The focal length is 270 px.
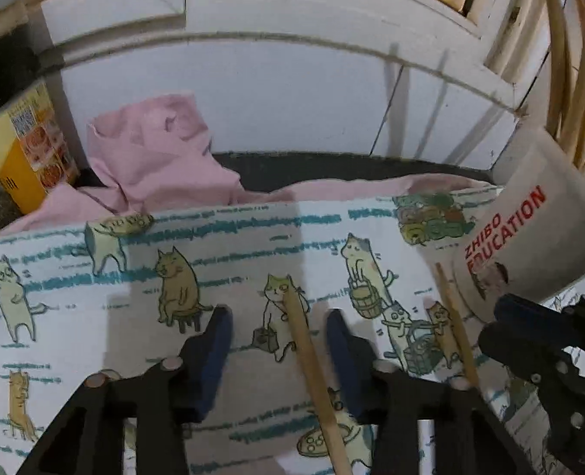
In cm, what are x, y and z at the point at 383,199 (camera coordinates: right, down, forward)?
(6.6, -2.8, 18.4)

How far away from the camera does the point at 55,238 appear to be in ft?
0.301

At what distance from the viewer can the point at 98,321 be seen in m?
0.104

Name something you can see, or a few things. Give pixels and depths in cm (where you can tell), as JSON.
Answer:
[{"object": "cat-print cloth", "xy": [61, 268], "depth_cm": 9.6}, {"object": "yellow carton", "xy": [27, 148]}, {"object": "white panelled wall", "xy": [278, 87], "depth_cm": 16.4}, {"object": "crumpled pink cloth", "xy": [157, 152], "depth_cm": 13.5}]

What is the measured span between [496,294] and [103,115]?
27.3 centimetres

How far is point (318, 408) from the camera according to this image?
0.103 m

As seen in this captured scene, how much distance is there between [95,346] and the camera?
0.097 meters

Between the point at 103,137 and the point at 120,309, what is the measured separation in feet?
0.317

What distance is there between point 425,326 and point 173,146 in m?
0.188

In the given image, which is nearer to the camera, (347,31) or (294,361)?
(294,361)

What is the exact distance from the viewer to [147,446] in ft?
0.128

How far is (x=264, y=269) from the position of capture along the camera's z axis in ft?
0.463

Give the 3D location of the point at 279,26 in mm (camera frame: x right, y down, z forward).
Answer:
(-6, -141, 136)

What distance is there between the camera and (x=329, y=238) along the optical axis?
0.158m

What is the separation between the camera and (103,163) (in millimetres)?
125

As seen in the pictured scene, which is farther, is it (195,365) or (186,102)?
(186,102)

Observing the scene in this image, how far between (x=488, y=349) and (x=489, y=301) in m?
0.045

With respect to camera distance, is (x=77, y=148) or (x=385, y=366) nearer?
(x=385, y=366)
